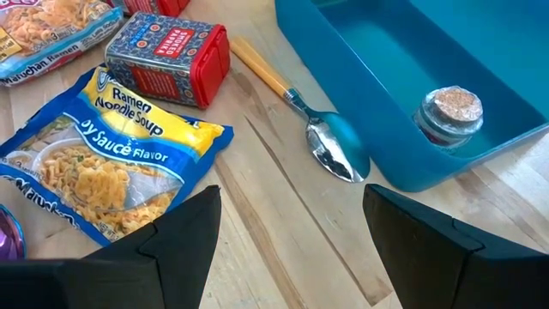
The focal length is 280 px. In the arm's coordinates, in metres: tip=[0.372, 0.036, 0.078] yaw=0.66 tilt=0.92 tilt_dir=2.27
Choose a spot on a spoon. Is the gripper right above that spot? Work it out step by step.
Spoon: at (334, 142)
Going straight down, the gripper lands at: (296, 253)
Offset right in the image: about 0.034 m
Offset up in the image: about 0.083 m
Image right, in the arm's axes = (cos(yaw), sin(yaw)) = (cos(0.66), sin(0.66)) = (0.790, 0.613)
Image up, in the arm's axes = (-sin(yaw), cos(yaw)) = (-0.613, 0.790)
Move = offset right * image right + offset up * image up = 0.034 * (0.790, 0.613) + 0.083 * (-0.613, 0.790) = (-0.024, 0.086) m
Target = tip + move = (0.372, 0.036) + (-0.024, 0.086) = (0.348, 0.122) m
Distance to move = sqrt((-0.024)^2 + 0.086^2) = 0.089 m
Lined up (within 0.02 m)? 0.089 >= 0.02, so no
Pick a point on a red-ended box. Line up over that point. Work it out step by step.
Red-ended box: at (166, 54)
Going straight down, the gripper lands at: (296, 253)
Offset right in the image: about -0.097 m
Offset up in the image: about 0.140 m
Image right, in the arm's axes = (cos(yaw), sin(yaw)) = (cos(0.66), sin(0.66)) = (0.790, 0.613)
Image up, in the arm's axes = (-sin(yaw), cos(yaw)) = (-0.613, 0.790)
Move = offset right * image right + offset up * image up = -0.097 * (0.790, 0.613) + 0.140 * (-0.613, 0.790) = (-0.162, 0.051) m
Target = tip + move = (0.372, 0.036) + (-0.162, 0.051) = (0.210, 0.087) m
Distance to move = sqrt((-0.162)^2 + 0.051^2) = 0.170 m
Lined up already (within 0.02 m)? 0.170 >= 0.02, so no
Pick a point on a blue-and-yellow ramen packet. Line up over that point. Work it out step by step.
Blue-and-yellow ramen packet: at (105, 154)
Going straight down, the gripper lands at: (296, 253)
Offset right in the image: about -0.124 m
Offset up in the image: about 0.054 m
Image right, in the arm's axes = (cos(yaw), sin(yaw)) = (cos(0.66), sin(0.66)) = (0.790, 0.613)
Image up, in the arm's axes = (-sin(yaw), cos(yaw)) = (-0.613, 0.790)
Move = offset right * image right + offset up * image up = -0.124 * (0.790, 0.613) + 0.054 * (-0.613, 0.790) = (-0.131, -0.033) m
Target = tip + move = (0.372, 0.036) + (-0.131, -0.033) = (0.241, 0.003) m
Distance to move = sqrt((-0.131)^2 + (-0.033)^2) = 0.135 m
Lined up already (within 0.02 m)? 0.135 >= 0.02, so no
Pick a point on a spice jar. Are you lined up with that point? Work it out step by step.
Spice jar: at (449, 120)
Going straight down, the gripper lands at: (296, 253)
Offset right in the image: about 0.096 m
Offset up in the image: about 0.067 m
Image right, in the arm's axes = (cos(yaw), sin(yaw)) = (cos(0.66), sin(0.66)) = (0.790, 0.613)
Image up, in the arm's axes = (-sin(yaw), cos(yaw)) = (-0.613, 0.790)
Move = offset right * image right + offset up * image up = 0.096 * (0.790, 0.613) + 0.067 * (-0.613, 0.790) = (0.035, 0.112) m
Target = tip + move = (0.372, 0.036) + (0.035, 0.112) = (0.407, 0.148) m
Distance to move = sqrt(0.035^2 + 0.112^2) = 0.117 m
Lined up (within 0.02 m)? 0.117 >= 0.02, so no
